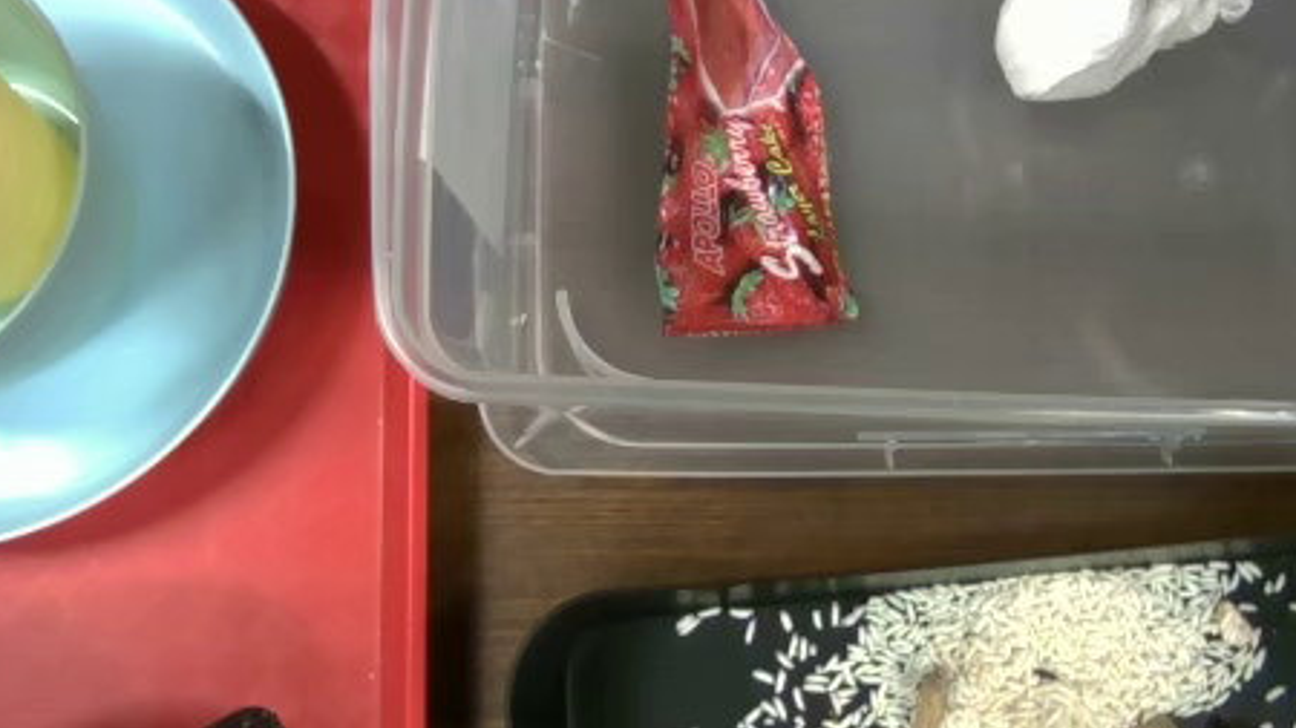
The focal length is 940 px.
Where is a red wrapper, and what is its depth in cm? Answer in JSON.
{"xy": [753, 165], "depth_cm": 26.7}
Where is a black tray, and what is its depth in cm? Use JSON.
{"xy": [545, 706], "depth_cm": 25.4}
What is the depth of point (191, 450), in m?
0.26
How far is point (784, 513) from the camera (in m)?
0.27
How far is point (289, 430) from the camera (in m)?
0.26
